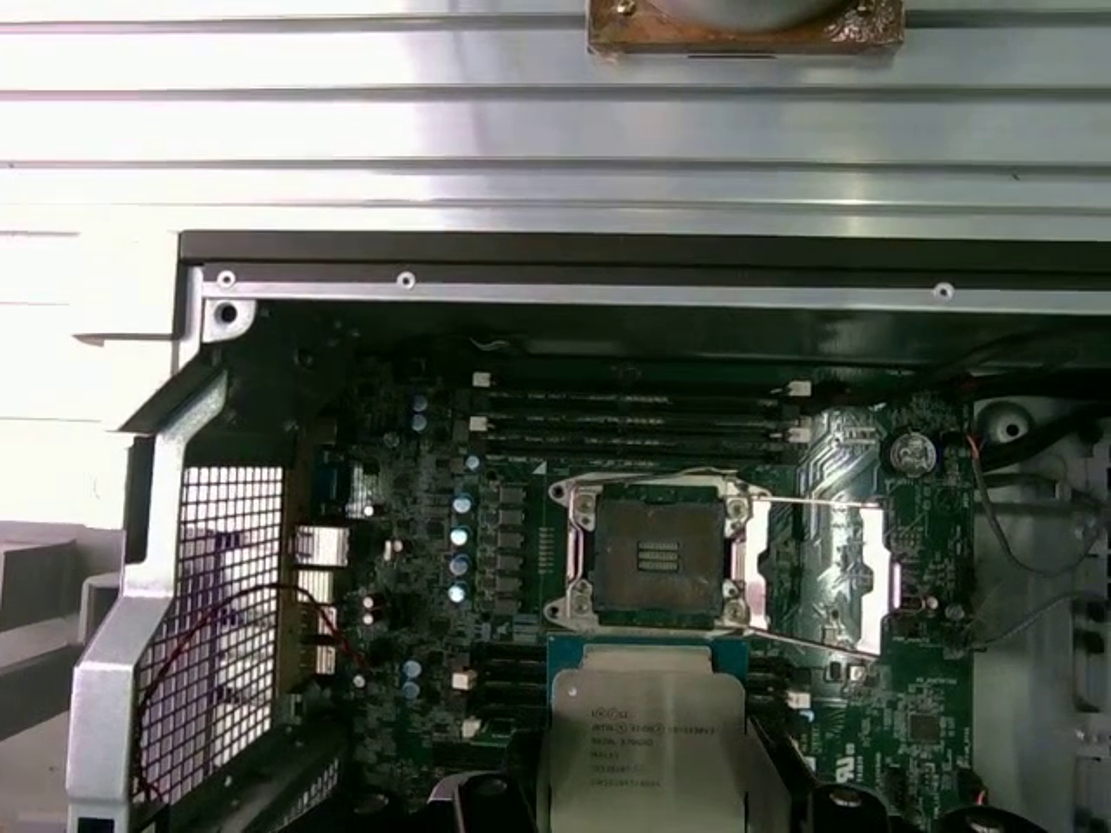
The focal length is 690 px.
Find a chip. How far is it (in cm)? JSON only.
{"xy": [657, 550], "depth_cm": 31.5}
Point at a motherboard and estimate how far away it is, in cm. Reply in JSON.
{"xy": [545, 512], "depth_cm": 32.0}
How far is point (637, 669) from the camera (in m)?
0.15
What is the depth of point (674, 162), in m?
0.34
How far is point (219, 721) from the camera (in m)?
0.25
